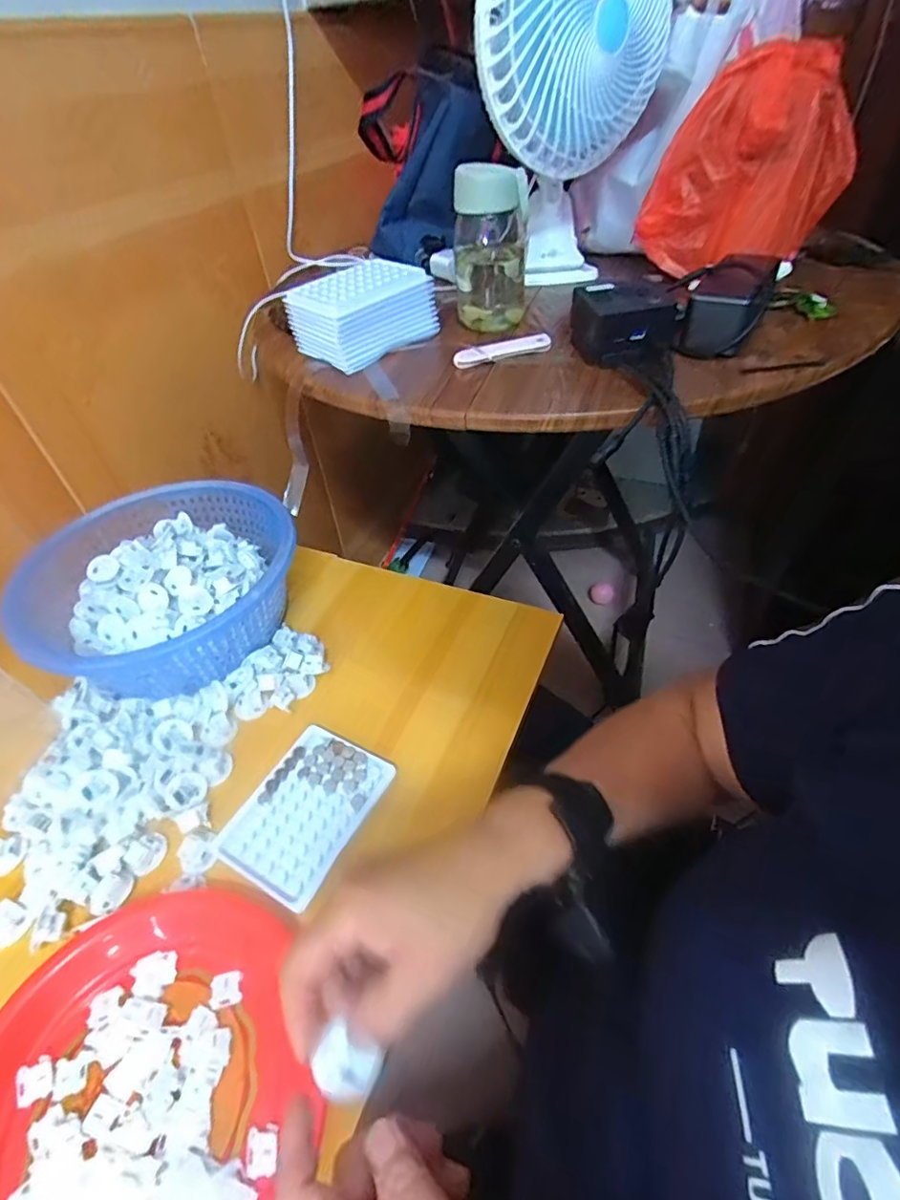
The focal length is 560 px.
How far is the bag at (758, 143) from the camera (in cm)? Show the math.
Edges: (840, 44), (674, 277)
Physical span ≈ 28.8 cm
Span in pixels = √((840 - 674)² + (277 - 44)²) = 286 px
Distance from the camera = focal length · physical span / span in pixels = 560 · 28.8 / 286 = 56.4 cm
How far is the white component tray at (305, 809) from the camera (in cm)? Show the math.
Edges: (349, 741), (253, 885)
Physical span ≈ 14.3 cm
Span in pixels = √((349 - 253)² + (885 - 741)²) = 173 px
Distance from the camera = focal length · physical span / span in pixels = 560 · 14.3 / 173 = 46.3 cm
